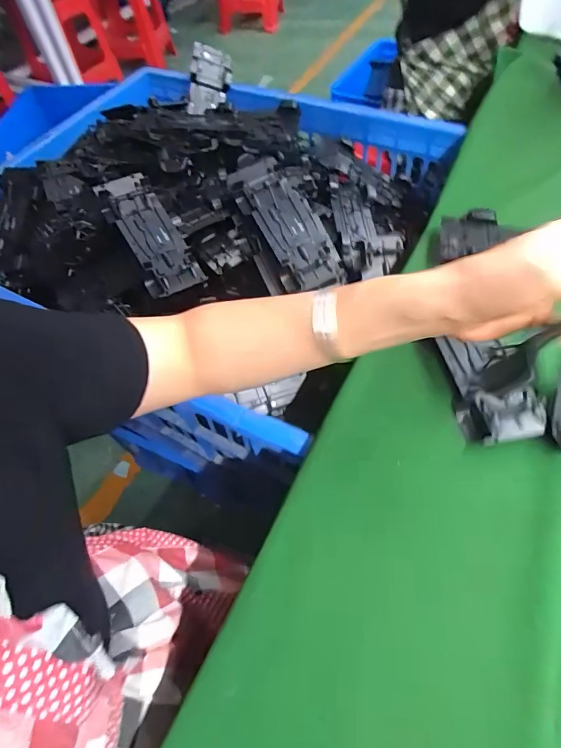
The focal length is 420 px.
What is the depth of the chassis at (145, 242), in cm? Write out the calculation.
Opposite edges: (119, 178), (181, 291)
Actual span ≈ 17.9 cm
Apparent span = √((181 - 119)² + (291 - 178)²) = 129 px
Depth = focal length × actual span / apparent span = 420 × 17.9 / 129 = 58.3 cm
